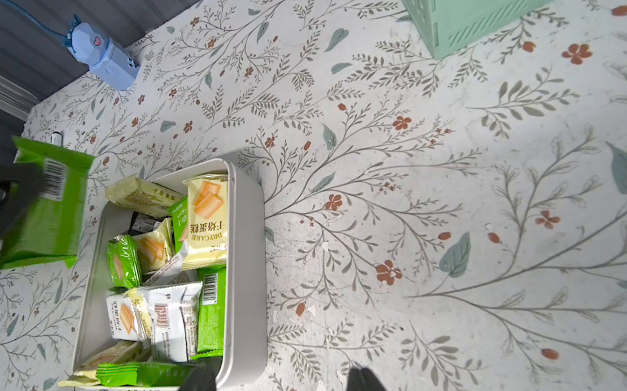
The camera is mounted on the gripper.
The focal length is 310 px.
Estimate depth: the spot at pixel (x=446, y=151). Answer: Around 27.5 centimetres
Determine the distance from the spot at pixel (x=179, y=34) to the spot at pixel (x=471, y=269). Answer: Around 54.2 centimetres
Can you tell how far the spot at pixel (x=299, y=106) is from the camera? Answer: Around 36.0 centimetres
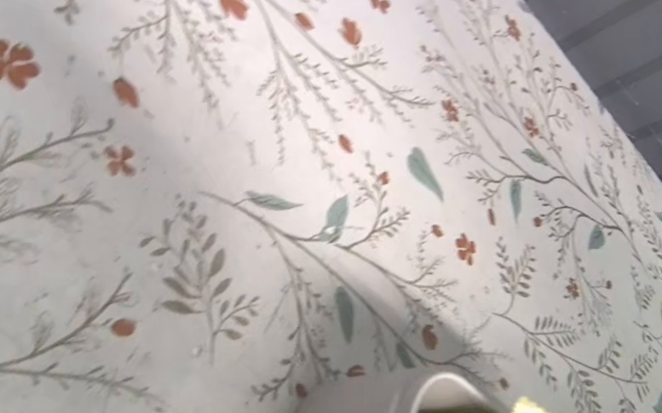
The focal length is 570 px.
Estimate depth: the spot at pixel (x=194, y=0). Answer: Around 24.6 centimetres
Determine the distance from the spot at pixel (x=347, y=207) to the spot at pixel (x=542, y=120). Answer: Around 21.9 centimetres
Can you tell how far the spot at pixel (x=347, y=207) is from the camera? Answer: Around 27.1 centimetres
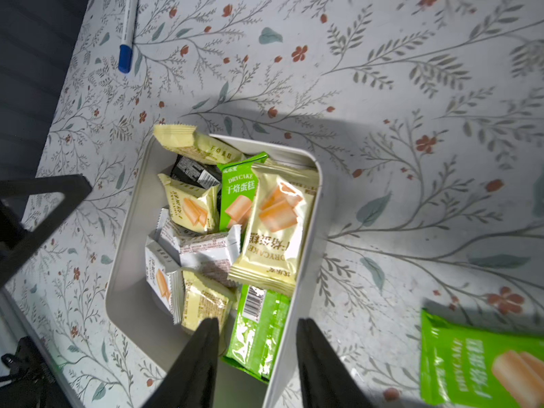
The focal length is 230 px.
Estimate depth: the spot at pixel (x=195, y=27). Answer: Around 30.7 centimetres
Determine the distance from the spot at pixel (x=396, y=54) to the spot at pixel (x=195, y=27). Answer: Around 26.1 centimetres
Can you tell how far the spot at pixel (x=257, y=300) is from the camera? Answer: Around 17.5 centimetres
